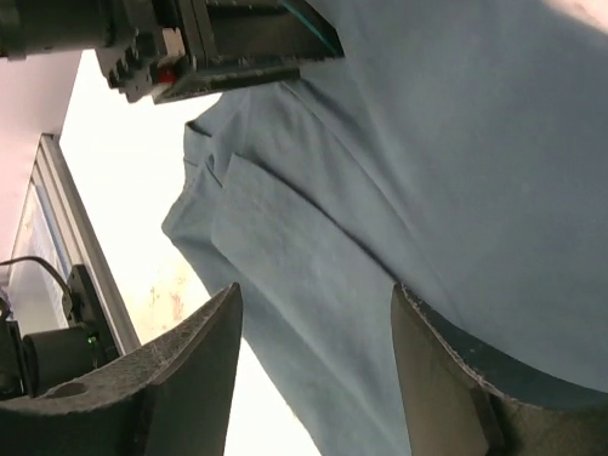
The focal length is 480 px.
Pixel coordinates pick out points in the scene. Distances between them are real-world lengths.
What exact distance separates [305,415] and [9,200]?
1.983 ft

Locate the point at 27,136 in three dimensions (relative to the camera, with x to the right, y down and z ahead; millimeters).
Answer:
(-361, -119, 629)

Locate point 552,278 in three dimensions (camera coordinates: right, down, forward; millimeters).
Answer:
(94, 19, 175)

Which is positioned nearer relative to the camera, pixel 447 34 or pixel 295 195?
pixel 447 34

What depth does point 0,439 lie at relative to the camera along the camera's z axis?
1.73 inches

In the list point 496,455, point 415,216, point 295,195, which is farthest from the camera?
point 295,195

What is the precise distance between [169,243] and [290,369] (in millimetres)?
166

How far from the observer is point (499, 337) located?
0.191 m

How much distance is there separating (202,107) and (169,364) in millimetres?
292

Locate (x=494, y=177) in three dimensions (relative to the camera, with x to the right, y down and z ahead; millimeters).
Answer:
(78, -21, 191)

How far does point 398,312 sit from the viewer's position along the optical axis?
5.45 inches

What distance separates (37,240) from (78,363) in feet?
0.859

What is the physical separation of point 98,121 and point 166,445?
48.5cm

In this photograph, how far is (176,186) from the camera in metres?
0.383

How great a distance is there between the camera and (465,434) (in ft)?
0.241

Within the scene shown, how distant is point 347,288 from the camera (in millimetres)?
250

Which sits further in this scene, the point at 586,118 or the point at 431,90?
the point at 431,90

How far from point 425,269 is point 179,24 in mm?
145

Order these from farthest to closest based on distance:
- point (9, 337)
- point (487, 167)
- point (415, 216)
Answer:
point (9, 337), point (415, 216), point (487, 167)

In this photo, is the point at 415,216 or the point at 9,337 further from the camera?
the point at 9,337

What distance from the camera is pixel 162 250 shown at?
40.3 cm

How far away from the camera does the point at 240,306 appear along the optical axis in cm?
14.1

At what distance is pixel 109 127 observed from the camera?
1.569ft
